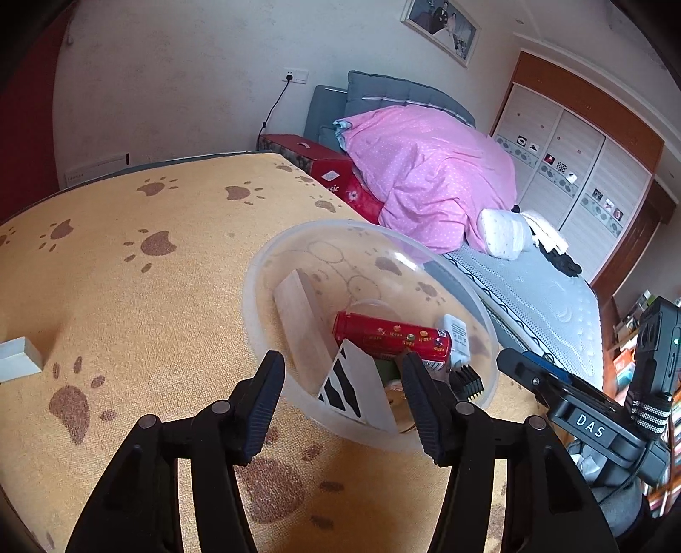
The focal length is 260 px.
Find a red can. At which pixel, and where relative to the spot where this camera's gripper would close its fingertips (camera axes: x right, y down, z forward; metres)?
[392, 336], offset (0.036, -0.001, 0.049)

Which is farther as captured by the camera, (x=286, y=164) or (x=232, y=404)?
(x=286, y=164)

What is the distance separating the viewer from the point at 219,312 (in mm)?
189

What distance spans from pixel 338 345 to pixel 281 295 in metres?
0.062

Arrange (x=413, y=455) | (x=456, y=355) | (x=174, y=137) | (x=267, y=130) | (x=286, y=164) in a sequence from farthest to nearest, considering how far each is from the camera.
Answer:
(x=267, y=130), (x=174, y=137), (x=286, y=164), (x=456, y=355), (x=413, y=455)

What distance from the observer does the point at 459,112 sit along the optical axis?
1.879 m

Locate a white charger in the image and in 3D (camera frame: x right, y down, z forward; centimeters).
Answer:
(458, 336), at (10.5, 4.3, 21.5)

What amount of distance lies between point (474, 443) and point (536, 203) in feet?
12.593

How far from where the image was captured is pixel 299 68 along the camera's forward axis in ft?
3.710

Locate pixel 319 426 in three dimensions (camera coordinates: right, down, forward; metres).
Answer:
(-0.014, 0.089, 0.153)

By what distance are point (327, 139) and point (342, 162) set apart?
0.311m

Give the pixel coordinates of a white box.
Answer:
[17, 360]

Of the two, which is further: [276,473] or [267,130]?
[267,130]

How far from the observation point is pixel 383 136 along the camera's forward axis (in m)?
1.174

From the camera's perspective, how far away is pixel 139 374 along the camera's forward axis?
0.131m

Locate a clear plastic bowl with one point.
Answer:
(298, 247)

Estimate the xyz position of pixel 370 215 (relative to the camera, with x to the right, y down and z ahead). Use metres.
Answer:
(0.151, -0.379, 1.320)

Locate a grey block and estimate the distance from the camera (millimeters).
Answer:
(362,394), 132 millimeters

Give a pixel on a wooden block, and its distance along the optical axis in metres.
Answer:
[302, 323], 0.176 metres

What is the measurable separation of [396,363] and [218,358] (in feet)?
0.406

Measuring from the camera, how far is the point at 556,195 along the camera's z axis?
2.377 m

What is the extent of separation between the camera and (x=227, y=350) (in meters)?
0.170

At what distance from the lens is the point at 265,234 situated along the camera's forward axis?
27.4cm
